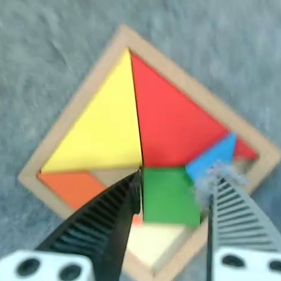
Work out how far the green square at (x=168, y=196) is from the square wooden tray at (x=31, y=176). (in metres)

Just about 0.093 meters.

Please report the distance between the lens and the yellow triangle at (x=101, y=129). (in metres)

About 0.169 meters.

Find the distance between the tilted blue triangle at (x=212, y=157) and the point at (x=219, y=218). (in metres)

Roughly 0.064 meters.

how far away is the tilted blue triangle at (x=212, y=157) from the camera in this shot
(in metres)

About 0.153 meters from the camera.

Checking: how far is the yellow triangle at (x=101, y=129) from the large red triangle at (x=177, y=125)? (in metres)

Roughly 0.048 meters.

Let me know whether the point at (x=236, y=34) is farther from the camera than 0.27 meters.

Nope

